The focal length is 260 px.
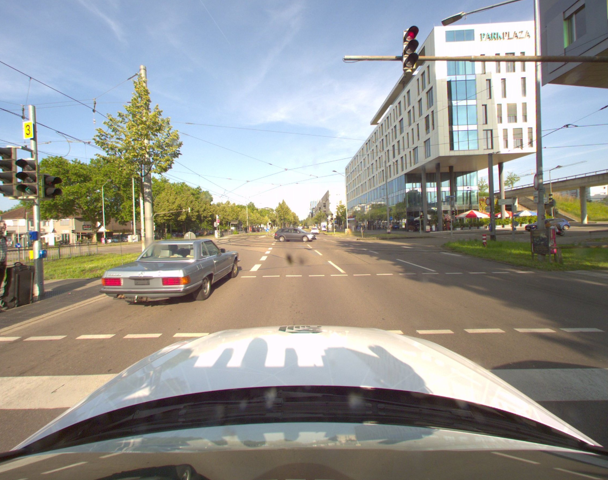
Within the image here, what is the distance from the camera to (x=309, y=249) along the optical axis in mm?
16733

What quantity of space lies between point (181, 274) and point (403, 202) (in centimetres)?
5023

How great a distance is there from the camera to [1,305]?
4.99 metres

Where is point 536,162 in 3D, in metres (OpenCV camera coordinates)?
(8.32, -2.74, 9.52)

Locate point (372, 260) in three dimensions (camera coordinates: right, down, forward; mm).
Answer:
(2882, 847, 11303)

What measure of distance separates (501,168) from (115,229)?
90.8 meters

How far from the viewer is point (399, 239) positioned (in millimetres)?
26876

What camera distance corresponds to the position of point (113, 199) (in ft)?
158

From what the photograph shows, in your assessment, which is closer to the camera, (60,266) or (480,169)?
(60,266)

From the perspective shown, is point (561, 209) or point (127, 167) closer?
point (127, 167)

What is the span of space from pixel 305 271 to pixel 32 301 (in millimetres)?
6715

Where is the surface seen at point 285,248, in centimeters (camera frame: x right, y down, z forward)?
(-132, 59, 1856)

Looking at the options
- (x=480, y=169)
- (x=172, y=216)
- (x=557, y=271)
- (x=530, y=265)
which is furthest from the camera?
(x=172, y=216)

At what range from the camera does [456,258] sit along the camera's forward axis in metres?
11.2

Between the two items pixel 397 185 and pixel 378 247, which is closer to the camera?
pixel 378 247

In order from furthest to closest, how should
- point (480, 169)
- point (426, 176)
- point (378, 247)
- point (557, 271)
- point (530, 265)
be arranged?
point (480, 169)
point (426, 176)
point (378, 247)
point (530, 265)
point (557, 271)

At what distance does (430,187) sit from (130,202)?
57174 millimetres

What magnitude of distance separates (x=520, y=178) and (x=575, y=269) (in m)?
66.4

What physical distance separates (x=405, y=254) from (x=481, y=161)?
1511 inches

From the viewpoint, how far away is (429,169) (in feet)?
151

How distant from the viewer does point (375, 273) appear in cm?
831

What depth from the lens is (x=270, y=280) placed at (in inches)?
293

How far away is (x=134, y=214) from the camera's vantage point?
4449 cm
